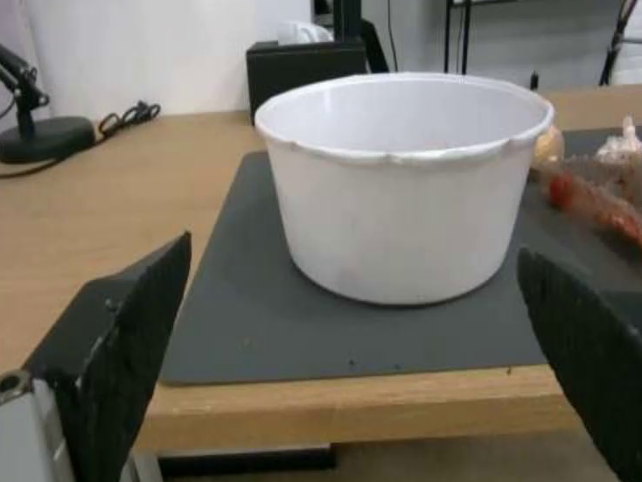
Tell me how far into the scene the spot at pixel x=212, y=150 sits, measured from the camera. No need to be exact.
From where the picture was taken, the spot at pixel x=212, y=150 is about 66 centimetres away.
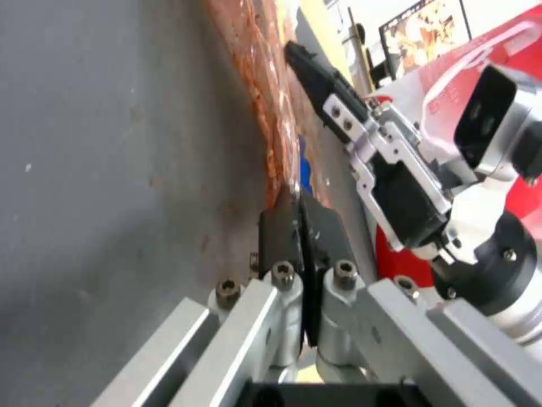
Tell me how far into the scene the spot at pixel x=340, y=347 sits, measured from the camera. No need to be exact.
From where the picture was taken, the spot at pixel x=340, y=347 is about 10 centimetres away.
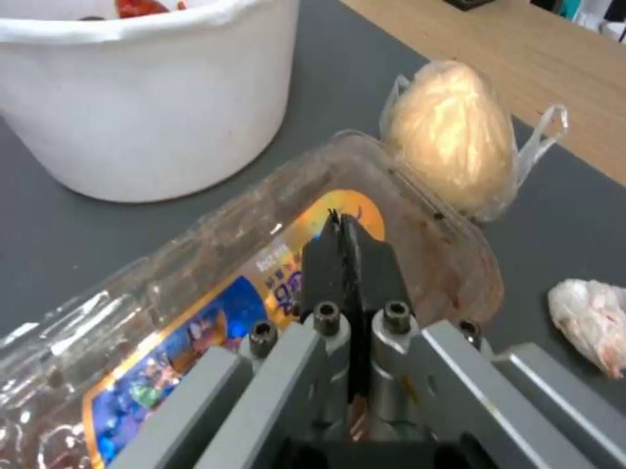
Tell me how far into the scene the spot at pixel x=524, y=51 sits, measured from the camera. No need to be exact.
From where the picture was taken, the spot at pixel x=524, y=51 is about 36 centimetres away.
